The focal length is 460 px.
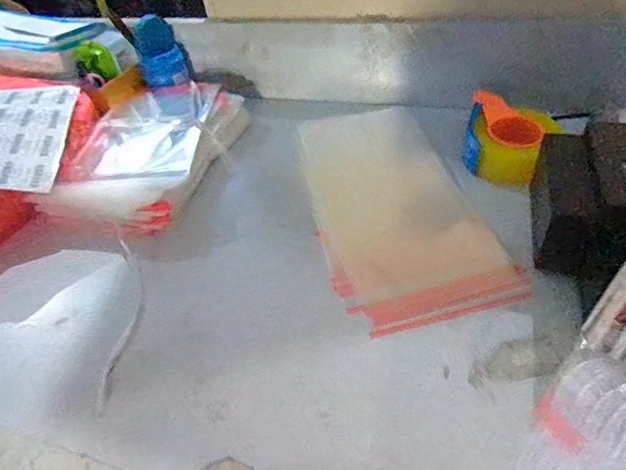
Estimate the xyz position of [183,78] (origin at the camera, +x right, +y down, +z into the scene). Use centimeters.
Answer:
(-25.4, -30.8, 90.2)

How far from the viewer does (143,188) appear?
64.6 cm

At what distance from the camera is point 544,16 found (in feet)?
2.35

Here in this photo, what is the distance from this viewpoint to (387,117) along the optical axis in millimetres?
830

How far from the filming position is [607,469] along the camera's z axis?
0.652ft

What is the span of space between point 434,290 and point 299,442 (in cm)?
23.6

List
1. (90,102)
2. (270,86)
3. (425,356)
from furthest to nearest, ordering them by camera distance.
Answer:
(270,86) > (90,102) > (425,356)

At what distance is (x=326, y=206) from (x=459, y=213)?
187mm

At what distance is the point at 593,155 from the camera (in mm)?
528

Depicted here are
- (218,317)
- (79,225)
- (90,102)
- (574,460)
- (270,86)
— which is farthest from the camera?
(270,86)

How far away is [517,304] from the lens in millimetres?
523

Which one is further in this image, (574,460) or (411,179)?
(411,179)

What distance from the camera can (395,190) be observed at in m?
0.68

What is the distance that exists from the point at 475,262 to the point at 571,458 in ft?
1.25

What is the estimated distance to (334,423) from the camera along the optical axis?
454 mm

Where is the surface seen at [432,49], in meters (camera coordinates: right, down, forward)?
(0.201, -0.311, 0.769)

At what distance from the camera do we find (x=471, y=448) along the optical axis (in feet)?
1.38

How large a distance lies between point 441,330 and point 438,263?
0.327 ft

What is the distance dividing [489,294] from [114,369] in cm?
43.9

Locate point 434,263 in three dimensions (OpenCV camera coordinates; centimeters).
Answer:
(15.5, 3.7, 58.6)

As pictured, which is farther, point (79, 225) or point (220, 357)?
point (79, 225)

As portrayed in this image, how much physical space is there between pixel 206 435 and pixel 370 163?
1.533 feet

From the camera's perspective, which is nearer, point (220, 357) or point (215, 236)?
point (220, 357)
